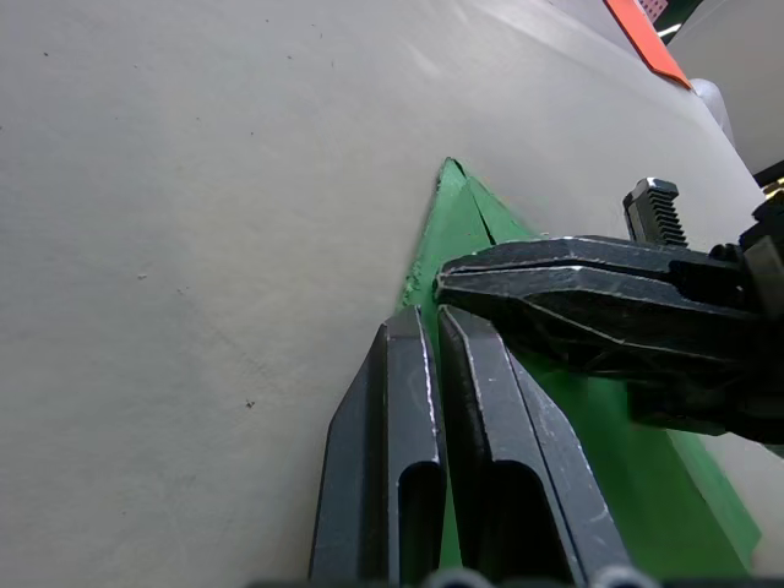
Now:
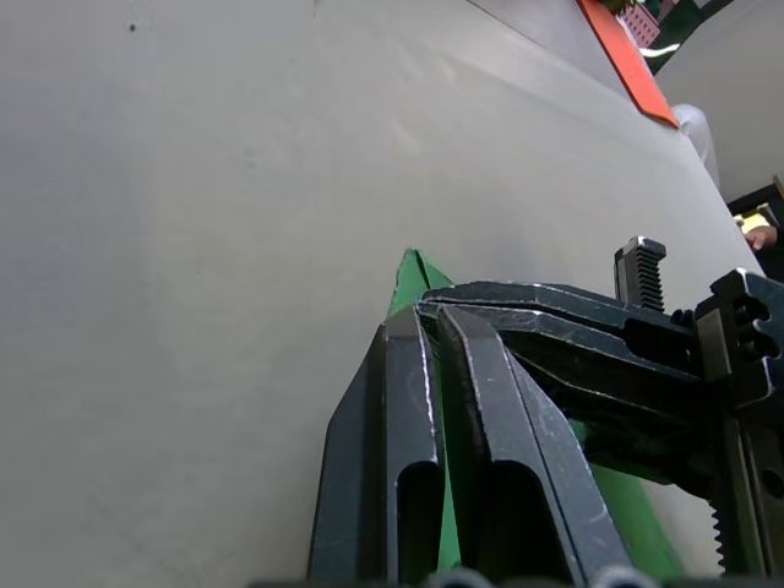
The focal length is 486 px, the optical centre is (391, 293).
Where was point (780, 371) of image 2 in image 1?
out of view
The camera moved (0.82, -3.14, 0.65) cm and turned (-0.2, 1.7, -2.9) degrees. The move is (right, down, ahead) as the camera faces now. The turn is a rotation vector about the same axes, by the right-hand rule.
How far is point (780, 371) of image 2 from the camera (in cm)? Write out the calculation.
Match in image 1: out of view, so can't triangulate
Estimated depth ≈ 10.5 cm
